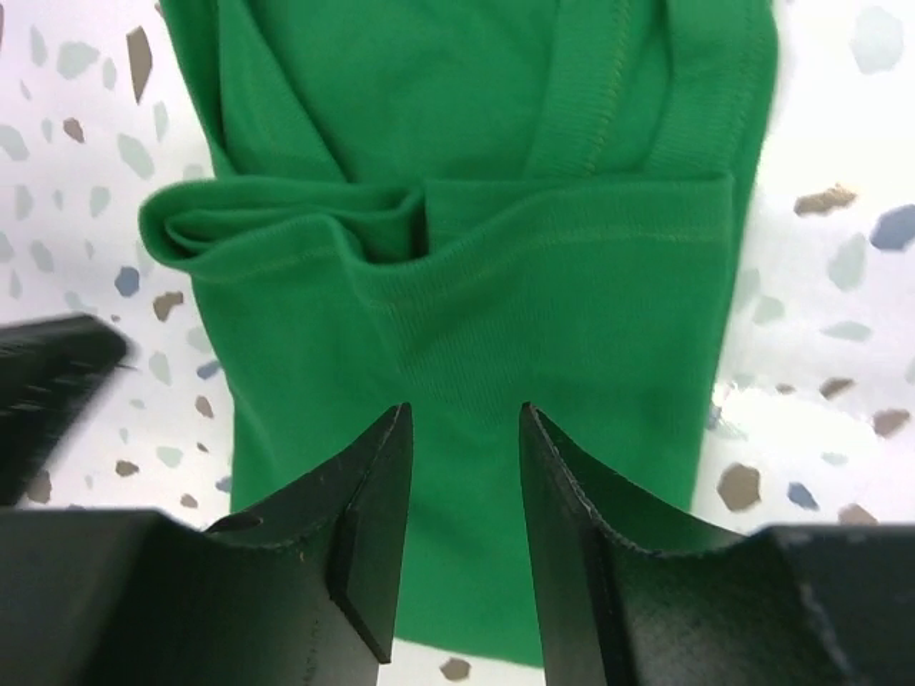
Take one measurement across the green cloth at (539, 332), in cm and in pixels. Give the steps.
True size: about 18.2 cm
Edges: (208, 332), (721, 332)
Size in the image = 721 - 208 = 513 px
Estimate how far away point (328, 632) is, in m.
0.06
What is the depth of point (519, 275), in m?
0.17
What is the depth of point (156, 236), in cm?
18.3
